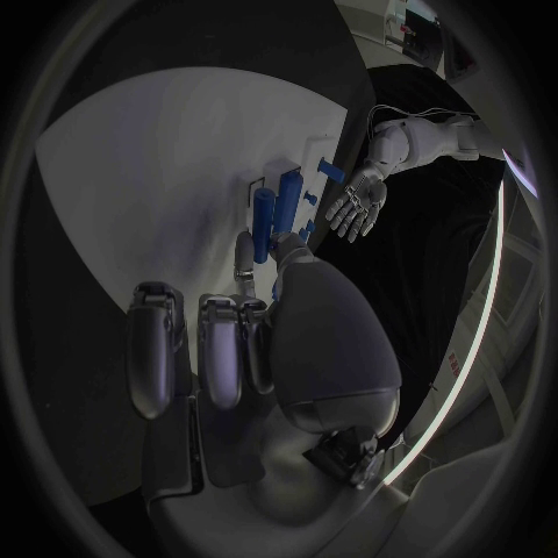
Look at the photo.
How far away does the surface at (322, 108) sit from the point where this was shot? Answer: roughly 16.3 centimeters
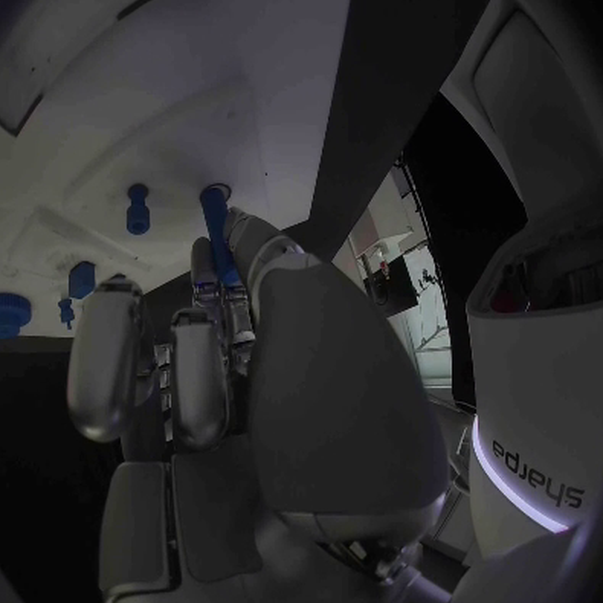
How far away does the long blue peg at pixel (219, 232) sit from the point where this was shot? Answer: roughly 12.4 centimeters
